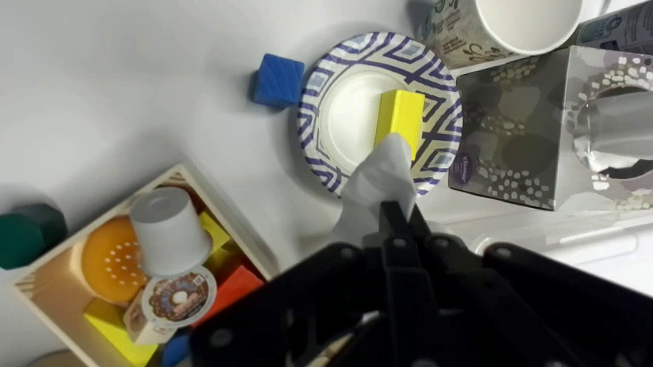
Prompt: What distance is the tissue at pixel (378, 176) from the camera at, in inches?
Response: Roughly 7.0 in

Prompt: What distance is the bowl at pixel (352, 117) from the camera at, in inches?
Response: Roughly 13.8 in

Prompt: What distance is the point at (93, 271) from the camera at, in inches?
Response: Roughly 11.6 in

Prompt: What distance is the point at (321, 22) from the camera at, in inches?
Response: Roughly 13.3 in

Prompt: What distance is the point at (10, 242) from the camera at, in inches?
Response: Roughly 10.2 in

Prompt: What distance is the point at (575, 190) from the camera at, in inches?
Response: Roughly 10.5 in

